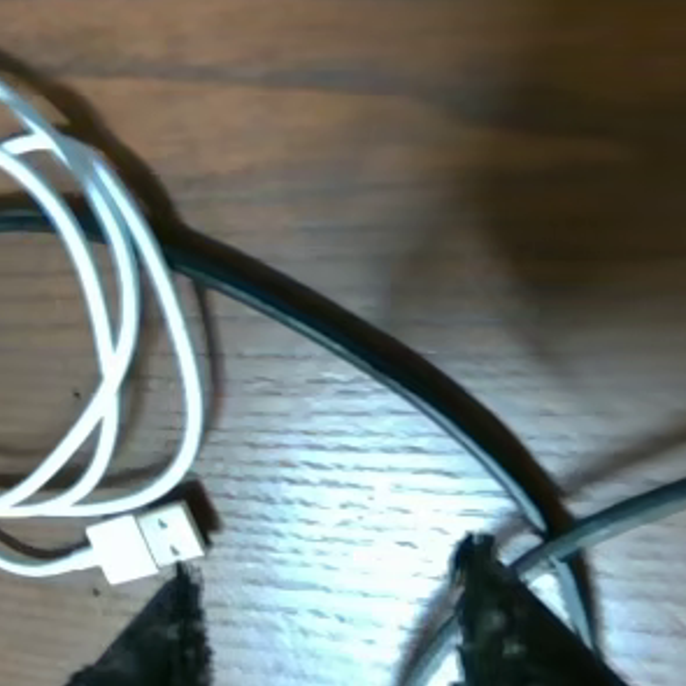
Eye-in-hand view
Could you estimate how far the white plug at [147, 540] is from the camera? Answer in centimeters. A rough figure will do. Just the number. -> 16
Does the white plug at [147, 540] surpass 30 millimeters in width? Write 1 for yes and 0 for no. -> 0
